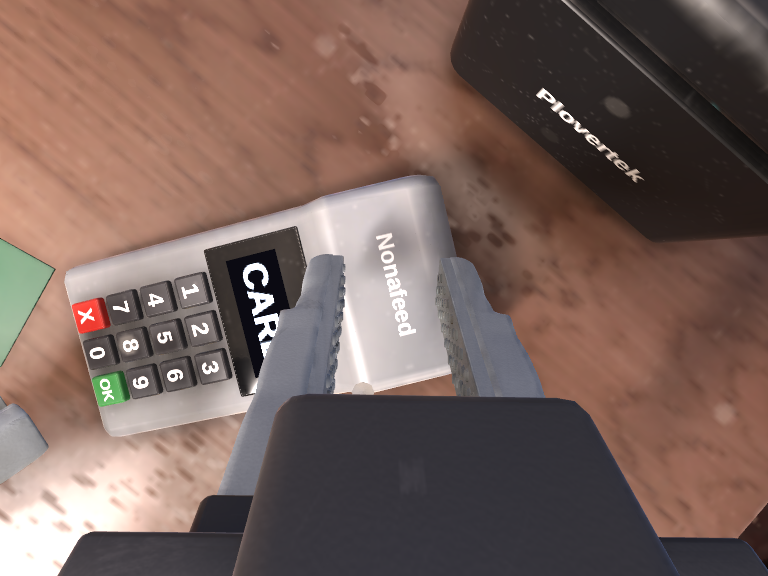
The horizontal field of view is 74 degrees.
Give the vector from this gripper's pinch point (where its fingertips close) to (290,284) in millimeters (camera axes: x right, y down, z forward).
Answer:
(-40, 2, 37)

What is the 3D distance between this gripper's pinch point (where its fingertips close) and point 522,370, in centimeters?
6.9

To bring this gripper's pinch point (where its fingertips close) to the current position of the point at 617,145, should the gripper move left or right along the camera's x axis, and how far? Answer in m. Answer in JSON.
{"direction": "right", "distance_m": 0.085}

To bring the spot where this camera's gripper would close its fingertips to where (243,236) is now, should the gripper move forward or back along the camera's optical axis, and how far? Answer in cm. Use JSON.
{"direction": "forward", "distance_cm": 3.9}

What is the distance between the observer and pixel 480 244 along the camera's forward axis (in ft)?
0.810

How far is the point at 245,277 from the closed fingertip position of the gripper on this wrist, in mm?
71

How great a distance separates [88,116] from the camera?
0.239 meters

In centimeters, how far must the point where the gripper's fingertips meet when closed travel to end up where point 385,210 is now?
3.5

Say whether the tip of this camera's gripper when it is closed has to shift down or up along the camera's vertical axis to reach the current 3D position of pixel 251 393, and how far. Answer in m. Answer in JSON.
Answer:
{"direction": "down", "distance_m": 0.047}

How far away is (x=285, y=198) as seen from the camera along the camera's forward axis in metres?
0.243

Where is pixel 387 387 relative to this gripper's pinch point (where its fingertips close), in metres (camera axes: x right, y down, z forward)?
(-0.001, 0.042, 0.028)

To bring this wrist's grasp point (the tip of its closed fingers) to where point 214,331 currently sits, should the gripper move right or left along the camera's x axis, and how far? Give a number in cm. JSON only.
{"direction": "left", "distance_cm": 7.2}

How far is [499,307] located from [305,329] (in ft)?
0.486

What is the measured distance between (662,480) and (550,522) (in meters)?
0.264

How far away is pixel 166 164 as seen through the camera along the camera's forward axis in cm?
24.1

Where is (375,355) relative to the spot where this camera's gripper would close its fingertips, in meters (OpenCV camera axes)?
(-0.006, 0.029, 0.026)

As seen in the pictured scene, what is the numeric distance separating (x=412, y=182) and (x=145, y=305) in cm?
12.3

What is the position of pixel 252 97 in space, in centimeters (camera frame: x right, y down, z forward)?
(-6.3, -9.1, 24.1)

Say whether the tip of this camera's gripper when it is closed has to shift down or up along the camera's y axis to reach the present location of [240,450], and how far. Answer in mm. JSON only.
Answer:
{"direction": "down", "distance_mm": 31}

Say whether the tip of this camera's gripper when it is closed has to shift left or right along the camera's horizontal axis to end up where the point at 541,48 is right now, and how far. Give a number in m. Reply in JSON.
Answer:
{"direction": "right", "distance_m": 0.051}
